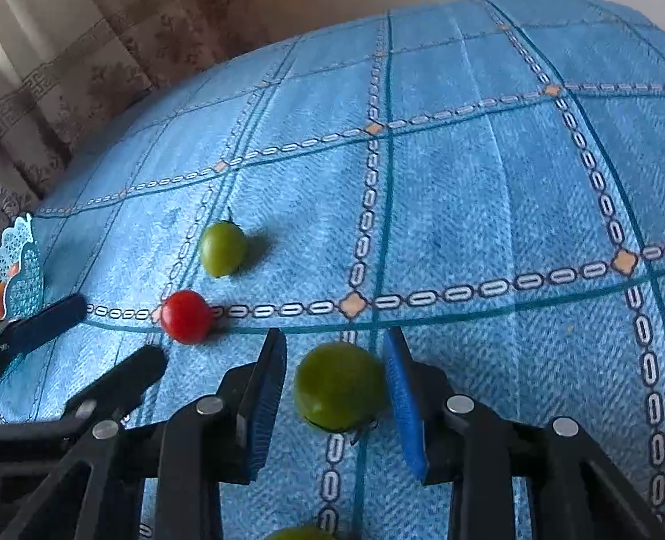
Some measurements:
(1) Tell me by how much the spot at (171, 395) is farther from the camera than the spot at (545, 408). Round it. Tell me briefly.
Solution: Roughly 6 cm.
(2) Looking at this photo, what's the depth of the spot at (533, 52)? Round it. Tell me briefly.
Solution: 21 cm from the camera.
(3) Any idea how far the spot at (171, 395) is from the spot at (342, 286)? Round it. Tell me briefly.
Solution: It's about 11 cm.
